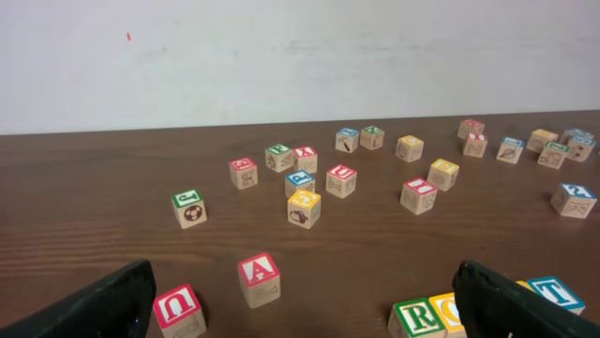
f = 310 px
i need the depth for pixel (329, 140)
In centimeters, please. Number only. 56
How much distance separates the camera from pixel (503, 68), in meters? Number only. 0.62
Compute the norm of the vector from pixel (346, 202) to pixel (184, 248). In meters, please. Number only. 0.20
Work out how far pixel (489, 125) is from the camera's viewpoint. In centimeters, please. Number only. 62
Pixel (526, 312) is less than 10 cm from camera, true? Yes
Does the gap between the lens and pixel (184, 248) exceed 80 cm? No
